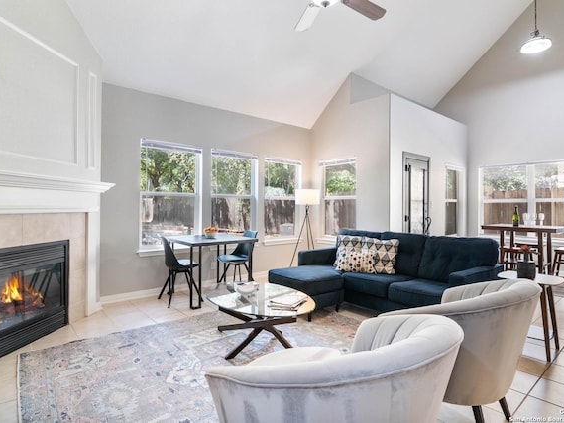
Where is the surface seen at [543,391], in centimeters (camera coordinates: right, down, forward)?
(168, 115, 204)

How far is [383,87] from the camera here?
5.91m

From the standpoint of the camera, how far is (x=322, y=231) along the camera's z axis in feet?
19.4

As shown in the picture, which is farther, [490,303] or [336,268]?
[336,268]

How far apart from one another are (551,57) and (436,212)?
3.30 metres

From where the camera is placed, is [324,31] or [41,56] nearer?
[41,56]

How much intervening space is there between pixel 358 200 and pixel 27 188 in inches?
161

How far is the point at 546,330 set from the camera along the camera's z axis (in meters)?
2.51

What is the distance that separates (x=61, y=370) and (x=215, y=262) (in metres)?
2.61

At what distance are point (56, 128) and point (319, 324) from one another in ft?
10.1

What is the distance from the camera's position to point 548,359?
244cm

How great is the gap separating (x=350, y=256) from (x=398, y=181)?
1.70 metres

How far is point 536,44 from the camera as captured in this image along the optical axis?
437 cm

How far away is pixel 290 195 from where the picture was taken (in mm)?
5908

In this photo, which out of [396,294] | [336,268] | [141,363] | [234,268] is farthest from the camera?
[234,268]

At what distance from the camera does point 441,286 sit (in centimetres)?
309

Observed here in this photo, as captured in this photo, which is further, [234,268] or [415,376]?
[234,268]

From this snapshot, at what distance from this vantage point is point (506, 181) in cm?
613

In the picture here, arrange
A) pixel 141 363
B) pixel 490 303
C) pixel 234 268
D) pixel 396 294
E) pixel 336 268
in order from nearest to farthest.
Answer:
pixel 490 303 → pixel 141 363 → pixel 396 294 → pixel 336 268 → pixel 234 268

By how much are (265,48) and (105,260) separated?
3324mm

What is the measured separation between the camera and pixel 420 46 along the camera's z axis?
550cm

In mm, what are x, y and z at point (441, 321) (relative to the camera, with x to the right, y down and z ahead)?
(574, 395, 1157)

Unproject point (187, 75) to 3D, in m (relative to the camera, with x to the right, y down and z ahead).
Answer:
(-1.20, -1.74, 4.21)
